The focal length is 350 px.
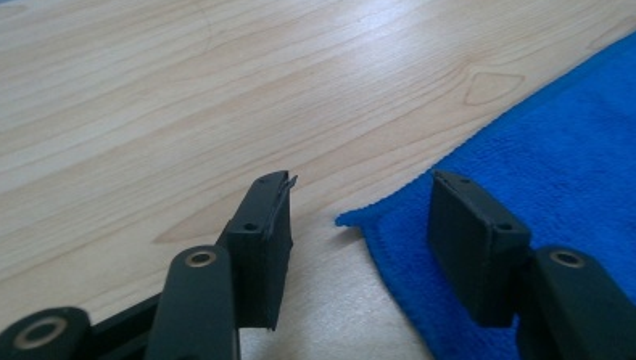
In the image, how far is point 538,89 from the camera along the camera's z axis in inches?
5.59

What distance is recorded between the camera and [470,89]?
0.144 metres

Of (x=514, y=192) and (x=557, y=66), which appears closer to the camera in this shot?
(x=514, y=192)

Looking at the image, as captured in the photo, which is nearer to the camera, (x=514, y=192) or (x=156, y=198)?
(x=514, y=192)

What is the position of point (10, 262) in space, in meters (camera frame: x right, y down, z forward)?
(-0.100, 0.027, 0.115)

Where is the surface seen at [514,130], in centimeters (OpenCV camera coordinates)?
(7.4, -1.9, 13.0)

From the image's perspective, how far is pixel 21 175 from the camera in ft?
0.437

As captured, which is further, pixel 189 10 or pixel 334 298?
pixel 189 10

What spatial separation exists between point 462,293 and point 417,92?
0.092m

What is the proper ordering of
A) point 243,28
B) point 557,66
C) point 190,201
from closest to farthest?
point 190,201 → point 557,66 → point 243,28

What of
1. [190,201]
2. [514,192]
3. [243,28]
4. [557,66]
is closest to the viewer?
[514,192]

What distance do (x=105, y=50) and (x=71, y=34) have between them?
0.084ft

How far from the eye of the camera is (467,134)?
13.2 centimetres

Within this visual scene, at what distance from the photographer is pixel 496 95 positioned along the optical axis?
142 millimetres

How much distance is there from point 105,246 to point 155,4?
137mm

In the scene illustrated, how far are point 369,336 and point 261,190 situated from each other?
0.169ft

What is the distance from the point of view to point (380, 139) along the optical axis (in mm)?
133

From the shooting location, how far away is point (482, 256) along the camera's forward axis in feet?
0.226

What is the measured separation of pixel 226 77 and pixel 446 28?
106 mm

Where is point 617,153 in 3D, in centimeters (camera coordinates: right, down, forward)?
(10.7, -1.0, 12.2)

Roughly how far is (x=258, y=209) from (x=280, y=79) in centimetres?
9.0

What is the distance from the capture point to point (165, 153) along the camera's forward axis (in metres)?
0.135

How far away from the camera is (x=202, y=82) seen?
15.4 centimetres
